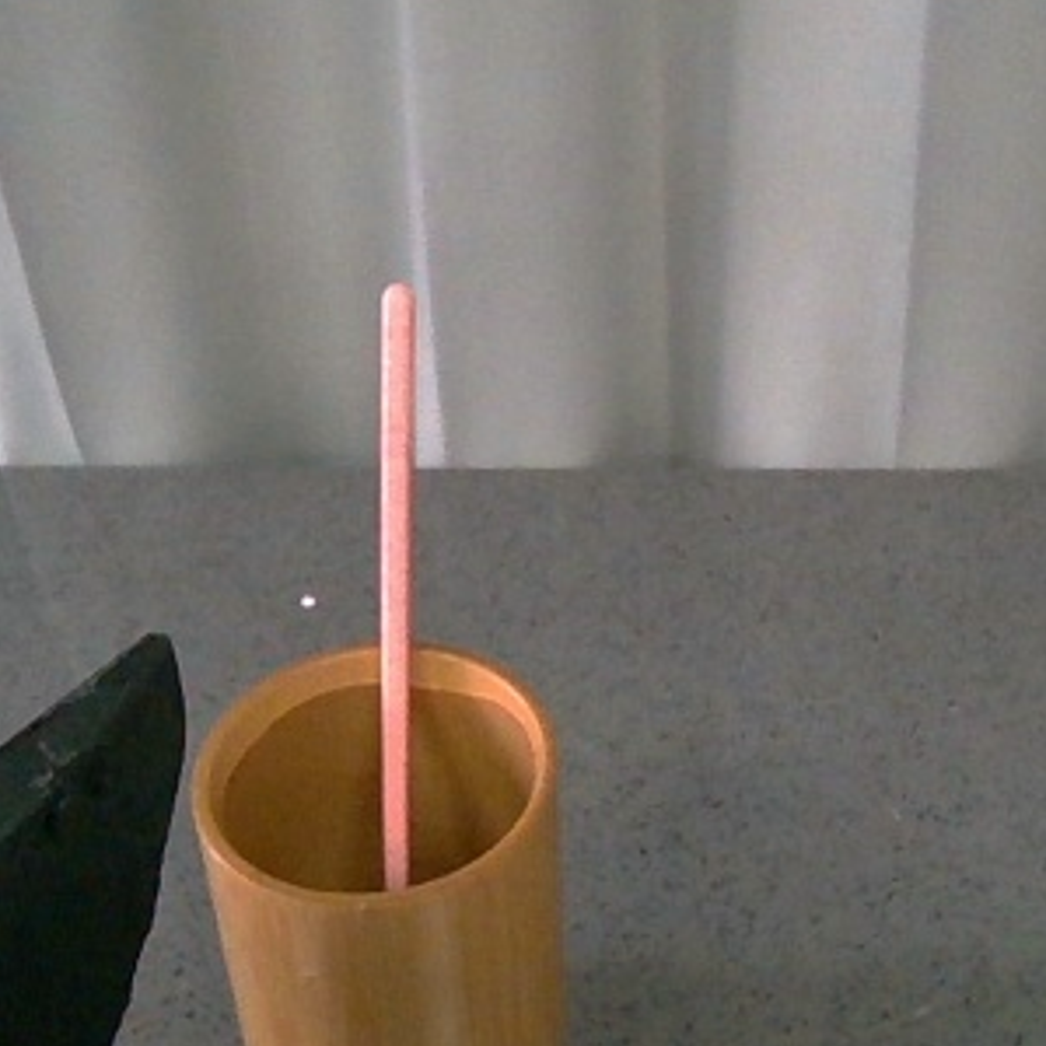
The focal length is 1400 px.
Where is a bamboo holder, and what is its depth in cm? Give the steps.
Pixel: (379, 928)
Edges: (218, 924), (558, 911)
Size in pixels = sqrt((558 - 218)^2 + (924 - 911)^2) = 340 px
Real size ≈ 7.4 cm
Depth = focal length * real size / size in pixels = 1400 * 7.4 / 340 = 30.5 cm
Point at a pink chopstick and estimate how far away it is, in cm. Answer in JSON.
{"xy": [390, 557], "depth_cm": 33.4}
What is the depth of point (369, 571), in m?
0.578
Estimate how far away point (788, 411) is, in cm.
63.4
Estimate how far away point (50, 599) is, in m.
0.566
